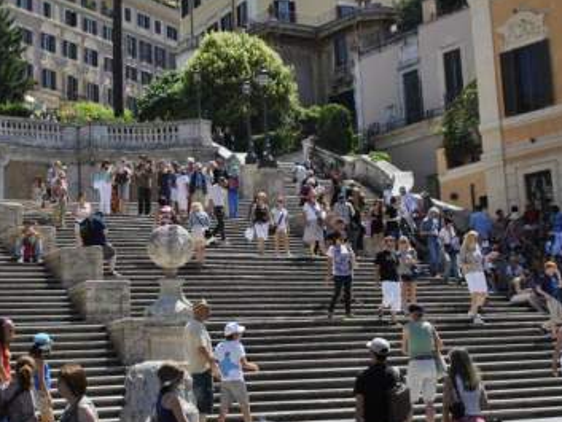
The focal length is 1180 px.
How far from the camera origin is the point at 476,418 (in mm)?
11070

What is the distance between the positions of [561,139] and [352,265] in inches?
461

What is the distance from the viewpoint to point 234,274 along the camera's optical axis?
23416 mm

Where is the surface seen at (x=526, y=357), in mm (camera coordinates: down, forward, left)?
(2453, 20107, -4103)

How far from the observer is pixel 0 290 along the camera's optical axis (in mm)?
20323

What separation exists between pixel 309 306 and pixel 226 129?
28386 millimetres

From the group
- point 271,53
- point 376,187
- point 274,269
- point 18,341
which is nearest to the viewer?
point 18,341

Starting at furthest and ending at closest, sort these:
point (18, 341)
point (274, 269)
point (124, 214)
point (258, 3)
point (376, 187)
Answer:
point (258, 3)
point (376, 187)
point (124, 214)
point (274, 269)
point (18, 341)

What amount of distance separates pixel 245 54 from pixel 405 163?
8.18 meters

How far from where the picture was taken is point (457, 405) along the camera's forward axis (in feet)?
36.4

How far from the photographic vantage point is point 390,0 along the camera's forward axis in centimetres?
6789

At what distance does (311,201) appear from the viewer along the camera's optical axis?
88.2 ft

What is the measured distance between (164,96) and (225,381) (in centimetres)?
3790

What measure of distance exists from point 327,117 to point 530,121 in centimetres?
1885

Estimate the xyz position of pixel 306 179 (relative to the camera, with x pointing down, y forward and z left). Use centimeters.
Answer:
(-87, 3247, -69)

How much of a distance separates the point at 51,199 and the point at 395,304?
11465 mm

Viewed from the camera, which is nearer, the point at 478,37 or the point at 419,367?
the point at 419,367

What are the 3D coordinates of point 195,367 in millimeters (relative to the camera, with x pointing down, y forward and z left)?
(1842, 13962, 1016)

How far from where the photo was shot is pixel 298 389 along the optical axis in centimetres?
1736

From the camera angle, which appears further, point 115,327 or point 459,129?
point 459,129

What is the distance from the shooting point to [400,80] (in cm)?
5227

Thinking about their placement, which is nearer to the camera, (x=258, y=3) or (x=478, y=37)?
(x=478, y=37)

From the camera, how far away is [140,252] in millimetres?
24808
